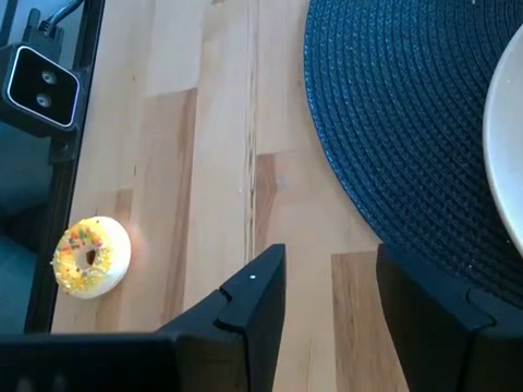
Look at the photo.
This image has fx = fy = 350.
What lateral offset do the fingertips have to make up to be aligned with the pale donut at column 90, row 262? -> It's 5.6 in left.
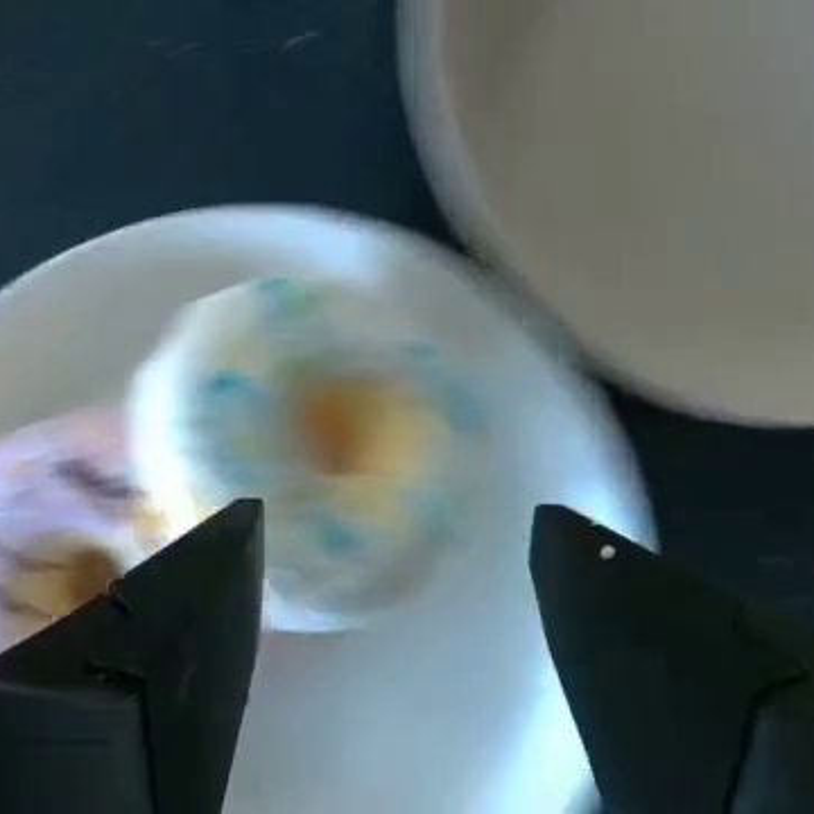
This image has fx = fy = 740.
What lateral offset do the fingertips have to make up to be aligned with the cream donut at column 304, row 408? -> It's 0.8 in left.
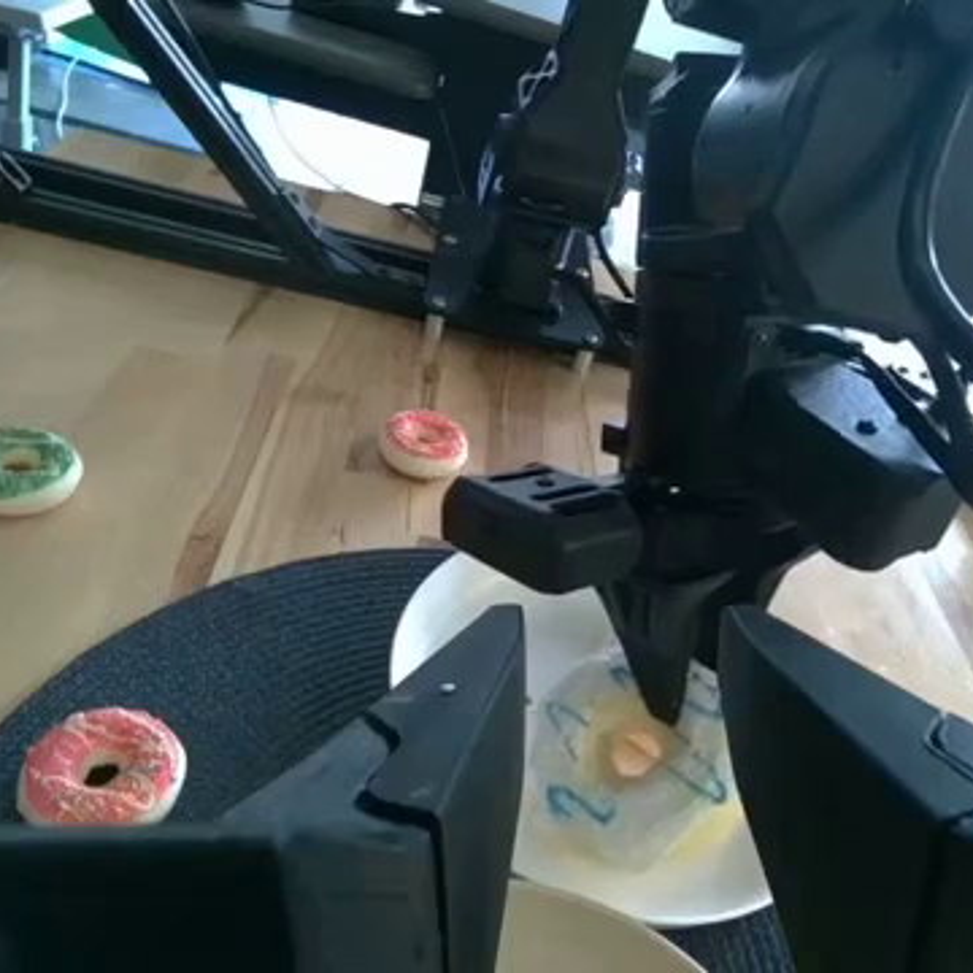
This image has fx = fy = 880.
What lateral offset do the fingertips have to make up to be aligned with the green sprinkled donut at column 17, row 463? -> It's 9.8 in left.
